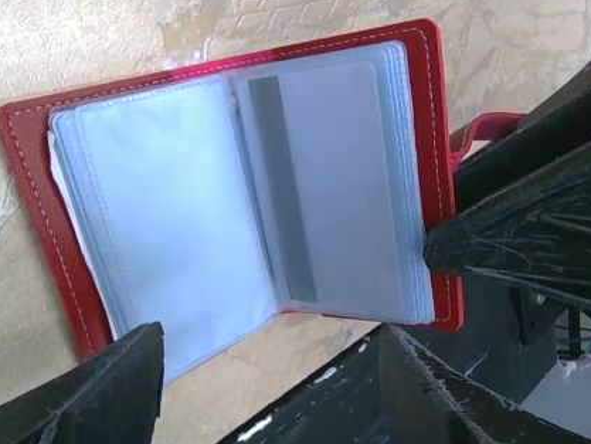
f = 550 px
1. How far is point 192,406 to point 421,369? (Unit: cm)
Roughly 12.7cm.
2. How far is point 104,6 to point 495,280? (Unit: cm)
Roughly 14.8cm.
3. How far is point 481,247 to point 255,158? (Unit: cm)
Roughly 8.0cm.
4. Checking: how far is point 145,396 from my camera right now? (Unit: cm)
Approximately 12.9cm.
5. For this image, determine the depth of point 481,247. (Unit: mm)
Maybe 167mm.
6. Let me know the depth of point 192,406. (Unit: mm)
Point 192,406 sits about 209mm away.
